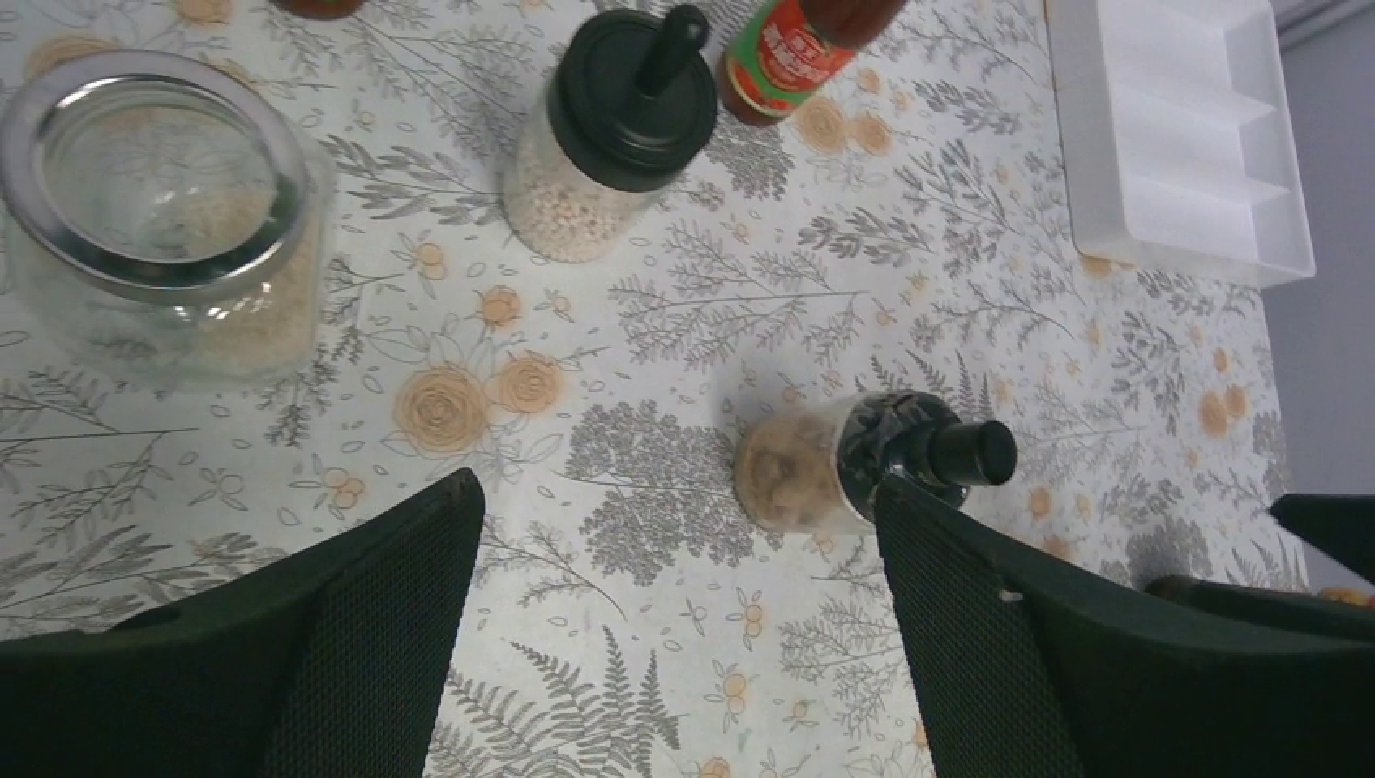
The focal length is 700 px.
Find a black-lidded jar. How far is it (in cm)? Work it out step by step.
Position in the image: (623, 117)
Endpoints: (545, 90), (684, 167)
Span in the image = √((684 - 545)² + (167 - 90)²) = 159 px
Physical span ≈ 5.7 cm
Depth = focal length × physical span / span in the image = 700 × 5.7 / 159 = 25.1 cm
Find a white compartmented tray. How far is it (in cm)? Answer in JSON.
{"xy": [1181, 162], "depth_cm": 61.3}
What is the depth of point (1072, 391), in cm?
50.4
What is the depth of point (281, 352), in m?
0.251
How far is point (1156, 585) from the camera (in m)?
0.505
